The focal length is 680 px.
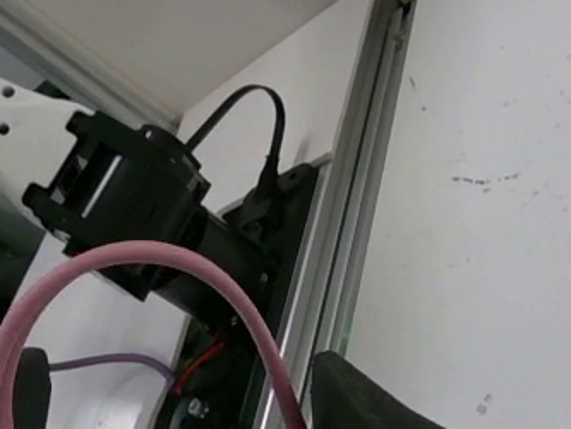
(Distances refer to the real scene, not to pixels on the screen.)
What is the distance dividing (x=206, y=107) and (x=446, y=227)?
1.323 ft

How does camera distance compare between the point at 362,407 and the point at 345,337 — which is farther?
the point at 345,337

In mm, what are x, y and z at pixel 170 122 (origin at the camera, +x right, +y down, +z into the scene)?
(-128, -101, 748)

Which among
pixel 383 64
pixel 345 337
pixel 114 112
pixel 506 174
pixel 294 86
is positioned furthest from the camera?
pixel 114 112

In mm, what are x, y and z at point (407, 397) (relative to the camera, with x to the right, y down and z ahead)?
(55, 82, 305)

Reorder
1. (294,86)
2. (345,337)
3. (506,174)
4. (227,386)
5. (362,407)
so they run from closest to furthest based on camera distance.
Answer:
(362,407)
(506,174)
(345,337)
(227,386)
(294,86)

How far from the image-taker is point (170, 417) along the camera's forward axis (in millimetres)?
429

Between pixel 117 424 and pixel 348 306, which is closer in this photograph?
pixel 348 306

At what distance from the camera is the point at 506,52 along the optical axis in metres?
0.401

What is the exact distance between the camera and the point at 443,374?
0.299m

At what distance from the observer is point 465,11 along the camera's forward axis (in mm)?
458

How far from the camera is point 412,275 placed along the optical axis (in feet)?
1.150

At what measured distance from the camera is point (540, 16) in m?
0.396

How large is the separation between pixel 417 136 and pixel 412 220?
65 millimetres

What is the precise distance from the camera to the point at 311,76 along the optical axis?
56.0 centimetres

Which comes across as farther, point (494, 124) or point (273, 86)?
point (273, 86)

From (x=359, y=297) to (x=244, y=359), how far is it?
82 mm

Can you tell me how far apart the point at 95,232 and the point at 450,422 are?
195 millimetres

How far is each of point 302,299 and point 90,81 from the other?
1.360ft

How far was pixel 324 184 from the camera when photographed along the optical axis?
0.457 m

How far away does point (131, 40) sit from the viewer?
0.679 meters

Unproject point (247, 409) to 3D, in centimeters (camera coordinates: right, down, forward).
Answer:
(-2.1, 10.9, 37.1)

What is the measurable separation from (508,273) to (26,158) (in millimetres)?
244
